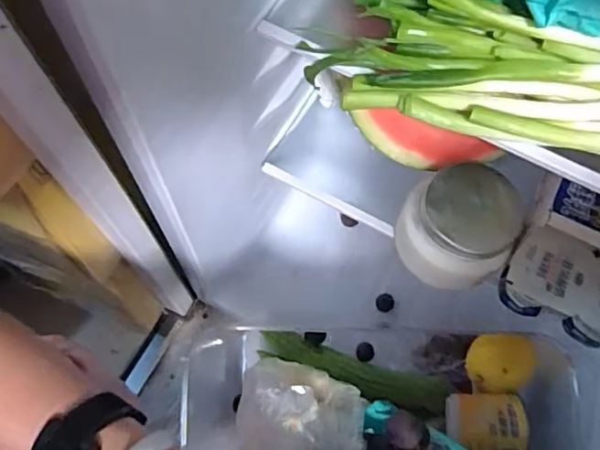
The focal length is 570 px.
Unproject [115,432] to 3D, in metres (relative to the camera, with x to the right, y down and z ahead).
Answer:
(-0.103, 0.116, 0.318)

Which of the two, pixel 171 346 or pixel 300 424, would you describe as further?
pixel 171 346

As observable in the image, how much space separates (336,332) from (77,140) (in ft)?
1.436

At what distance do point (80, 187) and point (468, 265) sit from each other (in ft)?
1.006

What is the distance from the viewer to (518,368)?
565 mm

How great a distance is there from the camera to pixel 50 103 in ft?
1.045

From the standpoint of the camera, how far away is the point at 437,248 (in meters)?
0.475

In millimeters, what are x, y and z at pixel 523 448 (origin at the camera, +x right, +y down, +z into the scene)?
(212, 212, 539)

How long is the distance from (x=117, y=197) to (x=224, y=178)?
0.351 feet

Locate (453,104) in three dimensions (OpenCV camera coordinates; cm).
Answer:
(9.6, -7.5, 35.6)

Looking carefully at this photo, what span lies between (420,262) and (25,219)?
32.5 cm

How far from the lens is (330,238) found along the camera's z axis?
762mm

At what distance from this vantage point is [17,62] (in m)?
0.284

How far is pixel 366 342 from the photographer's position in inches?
27.22

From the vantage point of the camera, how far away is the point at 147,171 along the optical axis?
0.402 metres

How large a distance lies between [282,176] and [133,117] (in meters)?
0.235

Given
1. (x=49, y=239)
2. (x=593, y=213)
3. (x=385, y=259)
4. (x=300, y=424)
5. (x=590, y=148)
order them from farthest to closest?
(x=385, y=259) → (x=49, y=239) → (x=593, y=213) → (x=300, y=424) → (x=590, y=148)

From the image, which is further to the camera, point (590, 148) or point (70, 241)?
point (70, 241)

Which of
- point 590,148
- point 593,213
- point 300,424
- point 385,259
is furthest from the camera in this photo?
point 385,259

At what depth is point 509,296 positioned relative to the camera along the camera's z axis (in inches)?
19.38

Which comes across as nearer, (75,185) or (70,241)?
(75,185)

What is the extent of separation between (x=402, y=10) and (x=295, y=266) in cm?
45.2

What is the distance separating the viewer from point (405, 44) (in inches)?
13.84
